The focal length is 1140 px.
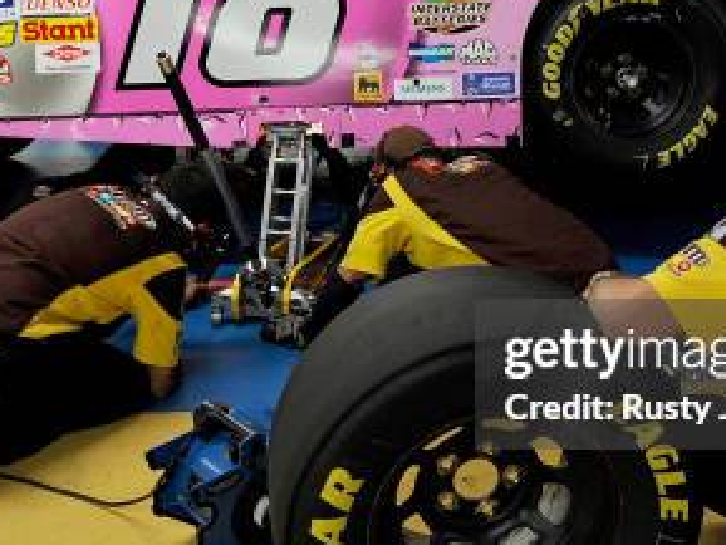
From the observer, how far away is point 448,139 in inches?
196

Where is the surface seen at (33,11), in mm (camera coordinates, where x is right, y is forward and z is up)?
(-1402, 4783, 1112)

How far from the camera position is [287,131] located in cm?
465

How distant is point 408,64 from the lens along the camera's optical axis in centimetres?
487

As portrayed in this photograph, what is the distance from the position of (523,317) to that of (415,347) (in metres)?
0.21

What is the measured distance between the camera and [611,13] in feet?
15.8

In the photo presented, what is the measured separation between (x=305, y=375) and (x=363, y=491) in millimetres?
257

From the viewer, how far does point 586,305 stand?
2.15m

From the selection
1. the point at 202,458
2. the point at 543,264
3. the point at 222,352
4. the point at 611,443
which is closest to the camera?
the point at 611,443

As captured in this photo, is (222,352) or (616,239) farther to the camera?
(616,239)

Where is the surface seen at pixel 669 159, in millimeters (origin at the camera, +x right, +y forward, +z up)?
(1320, 4941, 489)

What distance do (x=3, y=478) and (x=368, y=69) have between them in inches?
92.9

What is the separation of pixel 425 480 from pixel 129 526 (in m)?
1.06

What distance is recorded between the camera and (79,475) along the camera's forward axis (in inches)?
132

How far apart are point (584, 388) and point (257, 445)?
97 centimetres

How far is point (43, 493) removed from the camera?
3266mm

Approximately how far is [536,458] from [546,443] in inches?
5.7

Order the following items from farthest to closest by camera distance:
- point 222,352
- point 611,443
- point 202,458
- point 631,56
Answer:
point 631,56, point 222,352, point 202,458, point 611,443

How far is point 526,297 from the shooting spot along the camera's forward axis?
2.15 meters

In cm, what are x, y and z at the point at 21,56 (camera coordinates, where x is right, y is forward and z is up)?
(-147, 484, 93)

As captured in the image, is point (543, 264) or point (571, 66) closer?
point (543, 264)

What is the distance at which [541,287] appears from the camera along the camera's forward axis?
223 centimetres

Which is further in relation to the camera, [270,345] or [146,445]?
[270,345]
